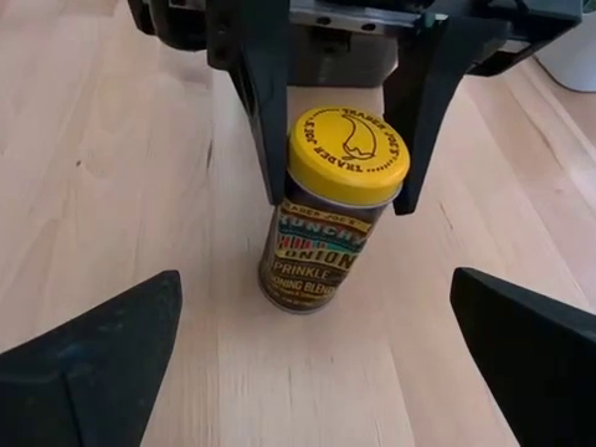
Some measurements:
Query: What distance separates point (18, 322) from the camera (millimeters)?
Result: Somewhere near 194 mm.
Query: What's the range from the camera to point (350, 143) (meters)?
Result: Around 0.152 m.
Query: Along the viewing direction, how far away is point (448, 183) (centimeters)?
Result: Its depth is about 31.0 cm.
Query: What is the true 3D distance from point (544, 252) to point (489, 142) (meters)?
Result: My estimate is 0.107 m.
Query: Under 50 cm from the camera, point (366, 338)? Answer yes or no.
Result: Yes
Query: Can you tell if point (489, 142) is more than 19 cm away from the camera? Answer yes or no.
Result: Yes
